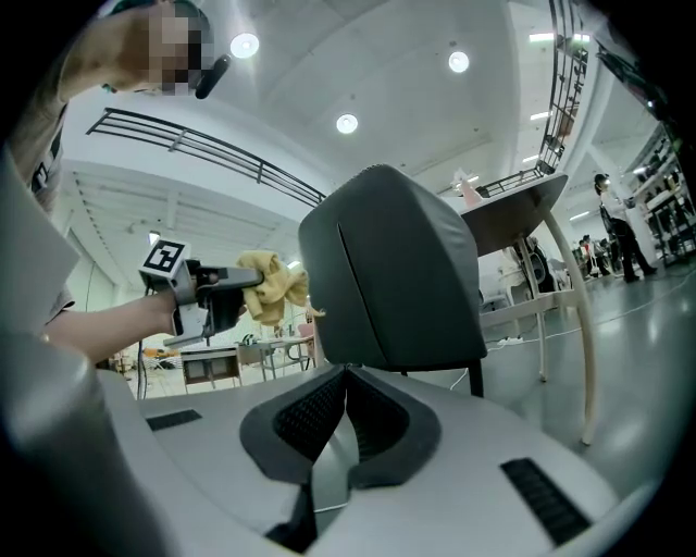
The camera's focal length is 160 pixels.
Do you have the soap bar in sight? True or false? False
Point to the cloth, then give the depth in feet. (x=272, y=285), 1 ft
